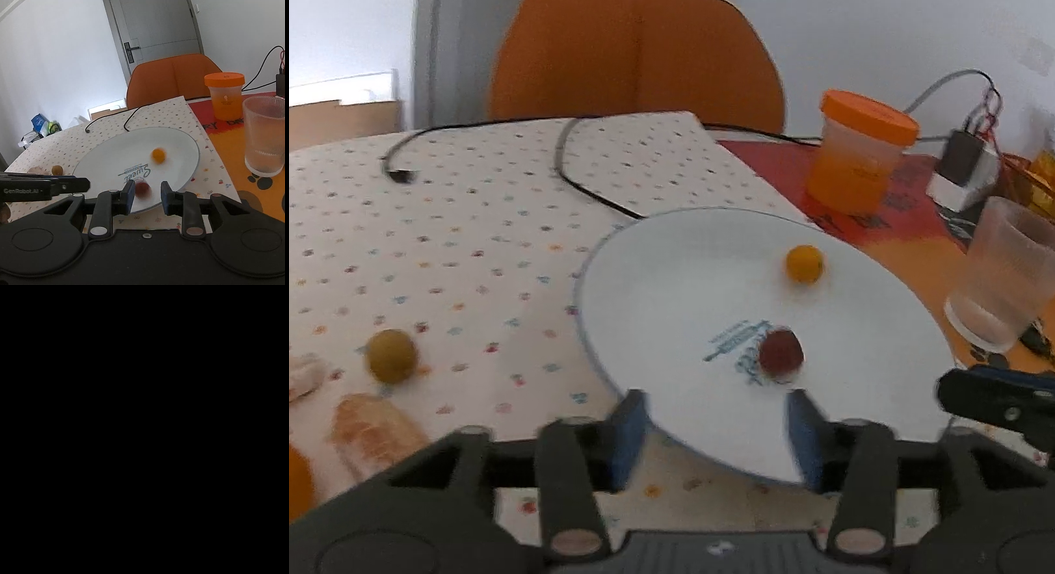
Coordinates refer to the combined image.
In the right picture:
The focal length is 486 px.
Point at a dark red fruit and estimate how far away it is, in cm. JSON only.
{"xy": [780, 352], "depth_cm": 24.6}
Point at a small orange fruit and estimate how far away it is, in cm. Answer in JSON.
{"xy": [804, 263], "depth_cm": 30.5}
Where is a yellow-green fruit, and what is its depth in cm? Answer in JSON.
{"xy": [390, 355], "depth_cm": 18.5}
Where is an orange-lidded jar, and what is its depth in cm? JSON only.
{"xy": [860, 150], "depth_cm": 43.1}
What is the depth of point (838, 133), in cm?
43.6
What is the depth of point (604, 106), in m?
0.675
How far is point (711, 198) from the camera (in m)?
0.416
